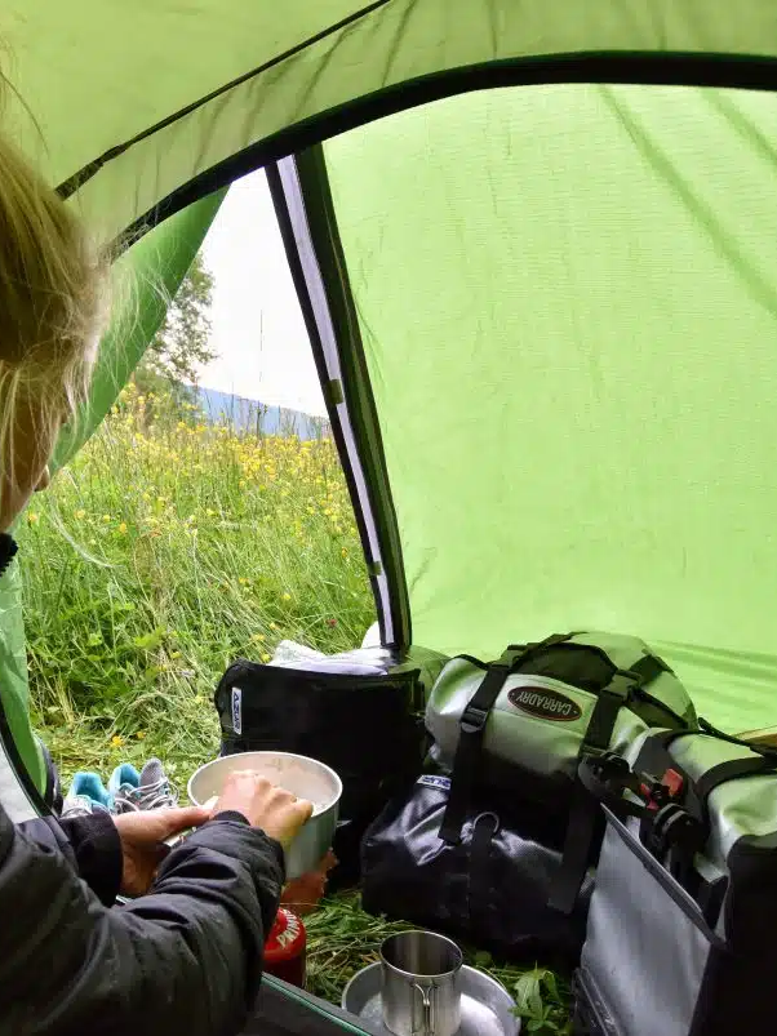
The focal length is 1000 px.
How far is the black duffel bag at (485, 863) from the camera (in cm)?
152.5
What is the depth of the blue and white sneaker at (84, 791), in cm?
181.4
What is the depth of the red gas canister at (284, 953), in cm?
130.5
